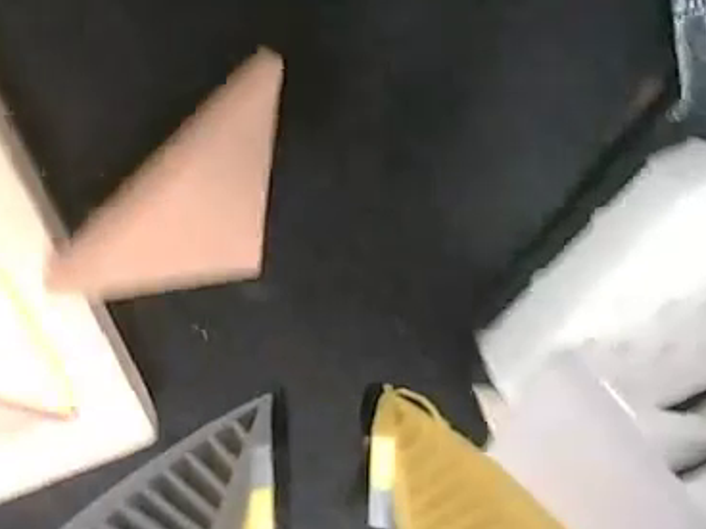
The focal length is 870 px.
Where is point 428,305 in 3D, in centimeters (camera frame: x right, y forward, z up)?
(1.5, 17.1, -0.8)

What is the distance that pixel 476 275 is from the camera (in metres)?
0.170

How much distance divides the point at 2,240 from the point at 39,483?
2.15 inches

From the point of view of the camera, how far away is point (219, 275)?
157 millimetres

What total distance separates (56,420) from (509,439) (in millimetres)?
86

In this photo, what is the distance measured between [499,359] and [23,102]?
0.099 meters

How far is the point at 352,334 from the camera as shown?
0.559 feet

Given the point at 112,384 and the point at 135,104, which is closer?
the point at 135,104

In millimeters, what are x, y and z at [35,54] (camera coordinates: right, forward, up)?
(-48, 133, 32)

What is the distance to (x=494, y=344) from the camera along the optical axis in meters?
0.175

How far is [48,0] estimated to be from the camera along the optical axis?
0.130 meters

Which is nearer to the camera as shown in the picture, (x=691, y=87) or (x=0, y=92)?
(x=0, y=92)

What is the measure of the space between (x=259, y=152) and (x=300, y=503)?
8.4cm

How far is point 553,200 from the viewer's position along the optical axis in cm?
16.5

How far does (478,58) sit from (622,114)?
3.0 cm

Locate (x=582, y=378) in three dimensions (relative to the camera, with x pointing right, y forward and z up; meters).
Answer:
(0.042, 0.159, -0.021)

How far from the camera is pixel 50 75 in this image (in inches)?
5.30

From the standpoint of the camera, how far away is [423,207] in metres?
0.160

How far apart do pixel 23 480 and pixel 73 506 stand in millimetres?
14

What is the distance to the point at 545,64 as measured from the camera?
15.1cm
